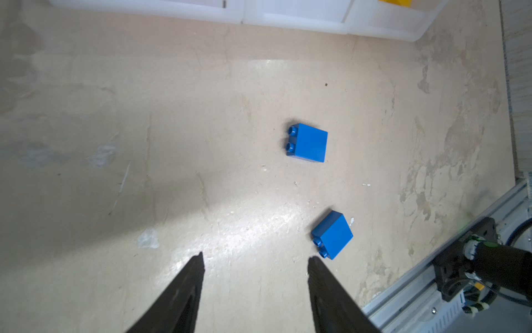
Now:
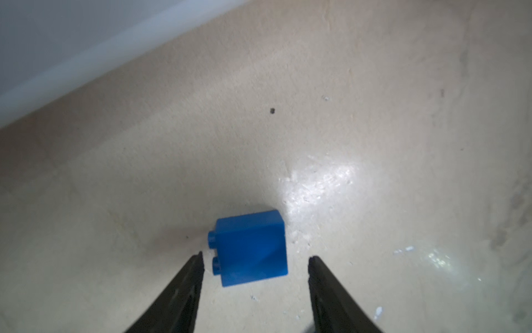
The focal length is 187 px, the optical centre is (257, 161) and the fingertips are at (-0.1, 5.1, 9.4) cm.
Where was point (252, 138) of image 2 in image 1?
[315, 92]
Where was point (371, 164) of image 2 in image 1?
[357, 130]
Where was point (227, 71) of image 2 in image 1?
[313, 58]
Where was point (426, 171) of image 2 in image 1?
[377, 144]
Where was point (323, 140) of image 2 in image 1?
[342, 108]
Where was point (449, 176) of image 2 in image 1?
[386, 152]
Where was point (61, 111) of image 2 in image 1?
[241, 35]
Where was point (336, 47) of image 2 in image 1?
[353, 72]
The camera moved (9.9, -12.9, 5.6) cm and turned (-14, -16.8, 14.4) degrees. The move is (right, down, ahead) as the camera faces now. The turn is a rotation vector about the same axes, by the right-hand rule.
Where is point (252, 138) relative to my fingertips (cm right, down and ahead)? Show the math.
Same point in image 1: (315, 92)
Lens distortion: small
With the camera's turn undone = (315, 92) rotated by (14, 16.8, -14.4) degrees = (365, -8)
Parallax in y = -8 - 138 = -146 px
Pixels from centre = -8 - 161 = -169 px
Depth = (focal length · move down - pixels from centre · move ahead) / parallax = (187 · (-12.9) - (-169) · 5.6) / (-146) = (-2412.3 - (-946.4)) / (-146) = -1465.9 / (-146) = 10.0 cm
Right of the camera = (x - centre x) · depth / focal length = (252 - 257) · 10.0 / 187 = -0.3 cm
Down from the camera = (y - centre y) · depth / focal length = (138 - 161) · 10.0 / 187 = -1.2 cm
From the fingertips = (right, down, depth) - fingertips = (-0.3, -1.2, 10.0) - (-0.1, 5.1, 9.4) = (-0.2, -6.3, 0.6) cm
Between the fingers? no
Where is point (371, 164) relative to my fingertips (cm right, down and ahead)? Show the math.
Same point in image 1: (357, 130)
Lens distortion: small
With the camera's turn undone = (357, 130) rotated by (14, 16.8, -14.4) degrees = (437, 23)
Parallax in y = 23 - 164 = -141 px
Pixels from centre = 23 - 161 = -138 px
Depth = (focal length · move down - pixels from centre · move ahead) / parallax = (187 · (-12.9) - (-138) · 5.6) / (-141) = (-2412.3 - (-772.8)) / (-141) = -1639.5 / (-141) = 11.6 cm
Right of the camera = (x - centre x) · depth / focal length = (371 - 257) · 11.6 / 187 = 7.1 cm
Down from the camera = (y - centre y) · depth / focal length = (164 - 161) · 11.6 / 187 = 0.2 cm
From the fingertips = (right, down, depth) - fingertips = (7.1, 0.2, 11.6) - (-0.1, 5.1, 9.4) = (7.2, -4.9, 2.2) cm
Between the fingers? no
